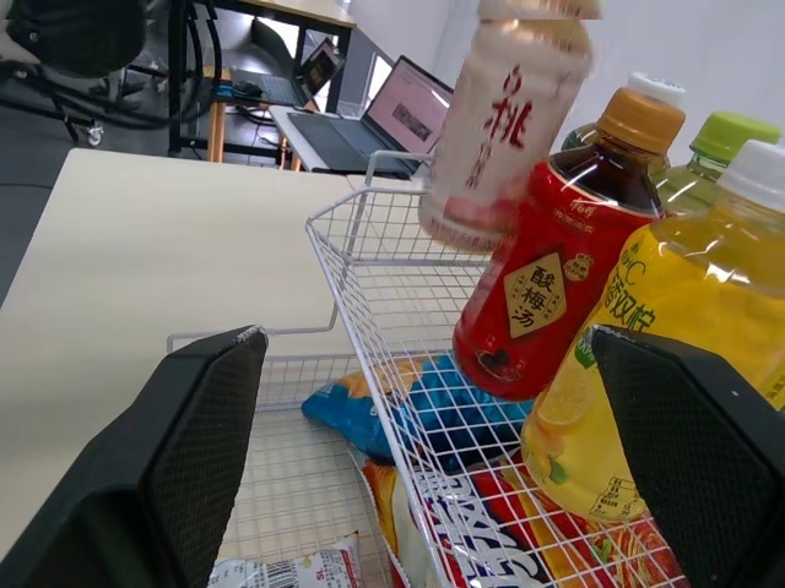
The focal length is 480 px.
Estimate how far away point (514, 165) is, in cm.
22.2
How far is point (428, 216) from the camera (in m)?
0.251
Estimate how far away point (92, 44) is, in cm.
22.7
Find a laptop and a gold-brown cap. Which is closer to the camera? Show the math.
Laptop: at (405, 116), depth: about 125.3 cm
Gold-brown cap: at (647, 123), depth: about 18.1 cm
Depths: 18.1 < 125.3
Closer: gold-brown cap
